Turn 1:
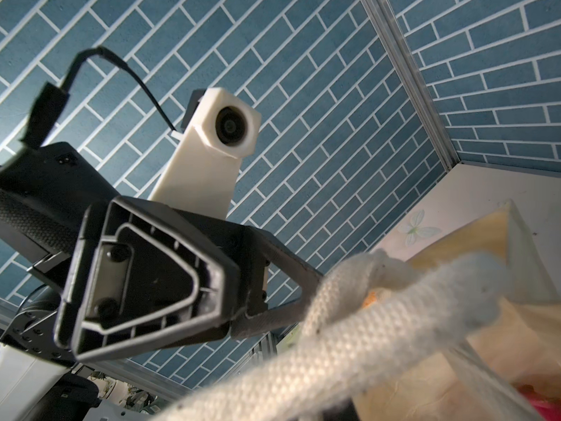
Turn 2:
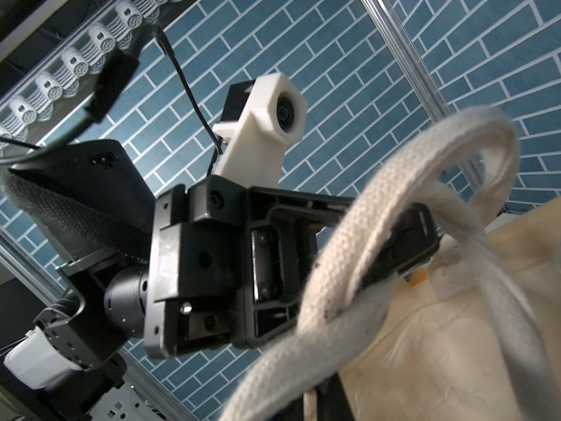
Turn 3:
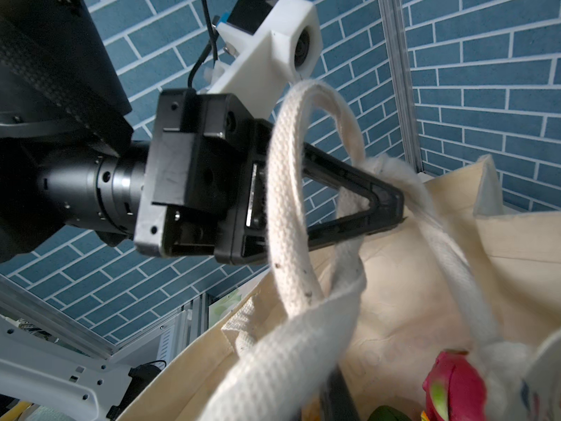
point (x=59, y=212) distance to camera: 0.140 m
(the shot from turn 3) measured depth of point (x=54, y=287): 0.605 m
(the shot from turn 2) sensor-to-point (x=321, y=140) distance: 0.616 m
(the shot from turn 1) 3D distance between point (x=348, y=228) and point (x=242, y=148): 0.598 m
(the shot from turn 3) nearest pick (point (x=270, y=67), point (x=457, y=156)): point (x=270, y=67)
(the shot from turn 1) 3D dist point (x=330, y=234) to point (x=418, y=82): 0.440 m
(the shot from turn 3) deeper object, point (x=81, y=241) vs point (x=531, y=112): point (x=81, y=241)
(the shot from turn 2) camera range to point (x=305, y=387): 0.061 m
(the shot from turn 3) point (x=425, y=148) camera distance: 0.656 m
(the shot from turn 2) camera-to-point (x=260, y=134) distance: 0.136 m
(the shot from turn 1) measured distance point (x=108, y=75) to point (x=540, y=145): 0.862 m
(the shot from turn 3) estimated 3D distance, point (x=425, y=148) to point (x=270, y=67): 0.682 m
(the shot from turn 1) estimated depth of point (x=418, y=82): 0.586 m
